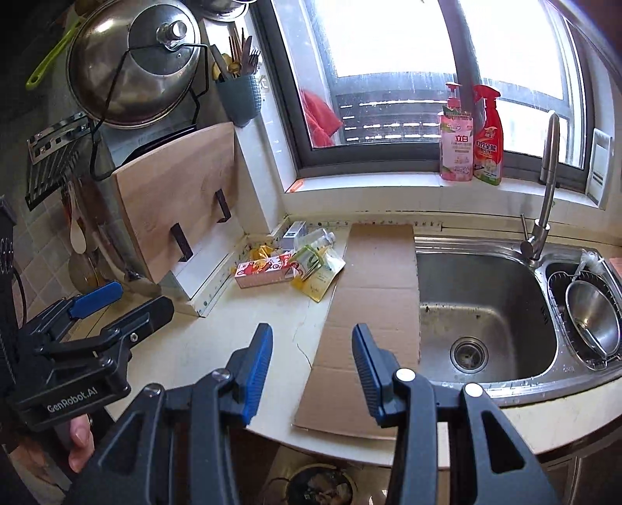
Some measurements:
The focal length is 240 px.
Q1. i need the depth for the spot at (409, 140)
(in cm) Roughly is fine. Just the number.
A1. 60

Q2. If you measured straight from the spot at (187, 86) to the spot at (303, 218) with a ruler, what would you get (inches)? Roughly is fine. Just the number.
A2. 19

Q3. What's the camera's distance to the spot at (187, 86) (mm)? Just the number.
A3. 340

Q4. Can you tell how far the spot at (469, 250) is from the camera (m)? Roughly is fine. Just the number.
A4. 0.49

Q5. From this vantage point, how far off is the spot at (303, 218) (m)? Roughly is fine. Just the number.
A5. 0.69

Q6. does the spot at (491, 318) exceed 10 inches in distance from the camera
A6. Yep.

